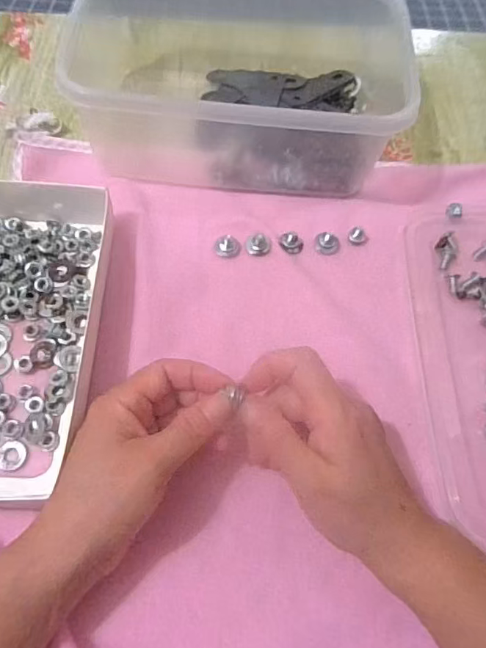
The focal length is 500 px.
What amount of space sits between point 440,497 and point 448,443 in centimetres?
3.3

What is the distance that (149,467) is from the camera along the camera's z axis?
24.3cm

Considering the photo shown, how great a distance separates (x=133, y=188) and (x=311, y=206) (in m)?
0.137

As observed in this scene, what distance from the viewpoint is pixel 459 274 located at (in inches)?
14.28

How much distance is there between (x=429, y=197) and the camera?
1.299 ft

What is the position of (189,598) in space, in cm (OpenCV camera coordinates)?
(-3.0, 14.7, 27.5)

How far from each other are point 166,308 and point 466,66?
385mm

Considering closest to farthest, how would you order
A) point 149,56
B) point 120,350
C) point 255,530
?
point 255,530 < point 120,350 < point 149,56

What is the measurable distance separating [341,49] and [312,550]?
0.437 meters

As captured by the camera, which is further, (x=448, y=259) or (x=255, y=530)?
(x=448, y=259)

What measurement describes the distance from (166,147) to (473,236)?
0.246 metres

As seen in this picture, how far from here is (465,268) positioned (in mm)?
366

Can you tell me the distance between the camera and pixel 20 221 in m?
0.360

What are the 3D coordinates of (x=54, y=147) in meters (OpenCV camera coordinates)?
(-0.150, -0.140, 0.387)

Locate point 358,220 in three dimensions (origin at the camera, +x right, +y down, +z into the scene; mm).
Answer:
(87, -80, 385)

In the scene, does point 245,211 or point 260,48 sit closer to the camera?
point 245,211

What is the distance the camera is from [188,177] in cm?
38.9

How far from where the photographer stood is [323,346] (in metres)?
0.336

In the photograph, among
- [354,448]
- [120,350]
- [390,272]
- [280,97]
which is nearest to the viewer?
[354,448]

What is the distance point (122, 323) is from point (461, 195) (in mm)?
274

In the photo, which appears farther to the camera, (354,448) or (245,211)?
(245,211)

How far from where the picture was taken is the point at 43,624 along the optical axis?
0.231 metres

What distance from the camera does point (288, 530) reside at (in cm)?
29.1
